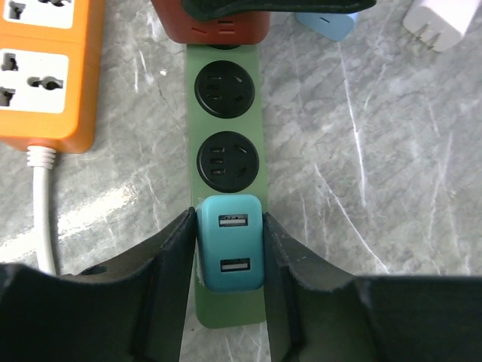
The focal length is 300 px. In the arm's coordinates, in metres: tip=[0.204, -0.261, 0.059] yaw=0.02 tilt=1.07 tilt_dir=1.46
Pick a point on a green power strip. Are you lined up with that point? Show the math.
Green power strip: at (225, 128)
Going straight down, the gripper lands at: (228, 217)
Offset right in the picture ≈ 0.001 m
Offset up in the picture ≈ 0.054 m
Picture right, in the arm's axes = (cos(yaw), sin(yaw)) = (cos(0.02), sin(0.02)) = (1.000, 0.020)
Picture up, in the arm's axes = (-sin(yaw), cos(yaw)) = (-0.020, 1.000)
Move = offset right × picture right + offset up × picture up = 0.001 × (1.000, 0.020) + 0.054 × (-0.020, 1.000) = (0.000, 0.054) m
New position = tip + move = (0.204, -0.261) + (0.000, 0.054) = (0.204, -0.207) m
Distance to move = √(0.000² + 0.054²) = 0.054 m
Lined up (within 0.02 m)? 0.054 ≥ 0.02, so no
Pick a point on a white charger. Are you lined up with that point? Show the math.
White charger: at (440, 23)
Going straight down, the gripper lands at: (228, 217)
Offset right in the picture ≈ 0.173 m
Offset up in the picture ≈ 0.160 m
Picture right, in the arm's axes = (cos(yaw), sin(yaw)) = (cos(0.02), sin(0.02)) = (1.000, 0.020)
Picture up, in the arm's axes = (-sin(yaw), cos(yaw)) = (-0.020, 1.000)
Move = offset right × picture right + offset up × picture up = 0.173 × (1.000, 0.020) + 0.160 × (-0.020, 1.000) = (0.170, 0.163) m
New position = tip + move = (0.204, -0.261) + (0.170, 0.163) = (0.374, -0.098) m
Distance to move = √(0.170² + 0.163²) = 0.236 m
Lined up (within 0.02 m)? 0.236 ≥ 0.02, so no
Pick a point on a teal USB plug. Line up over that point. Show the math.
Teal USB plug: at (230, 245)
Going straight down, the gripper lands at: (228, 217)
Offset right in the picture ≈ -0.002 m
Offset up in the picture ≈ -0.013 m
Picture right, in the arm's axes = (cos(yaw), sin(yaw)) = (cos(0.02), sin(0.02)) = (1.000, 0.020)
Picture up, in the arm's axes = (-sin(yaw), cos(yaw)) = (-0.020, 1.000)
Move = offset right × picture right + offset up × picture up = -0.002 × (1.000, 0.020) + (-0.013) × (-0.020, 1.000) = (-0.002, -0.013) m
New position = tip + move = (0.204, -0.261) + (-0.002, -0.013) = (0.202, -0.274) m
Distance to move = √((-0.002)² + (-0.013)²) = 0.013 m
Lined up before moving (within 0.02 m)? 0.013 < 0.02, so yes
